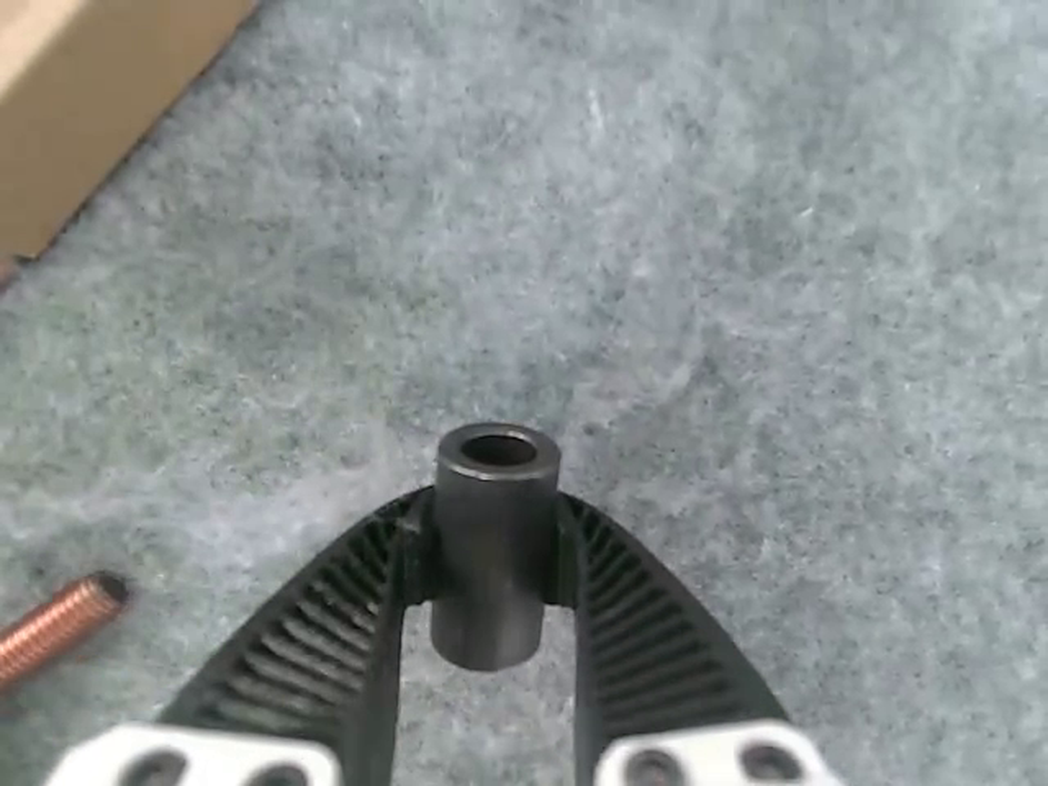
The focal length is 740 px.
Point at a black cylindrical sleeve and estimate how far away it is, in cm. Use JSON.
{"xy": [495, 565], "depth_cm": 11.4}
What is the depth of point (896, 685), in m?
0.16
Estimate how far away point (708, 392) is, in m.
0.15
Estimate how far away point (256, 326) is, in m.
0.15
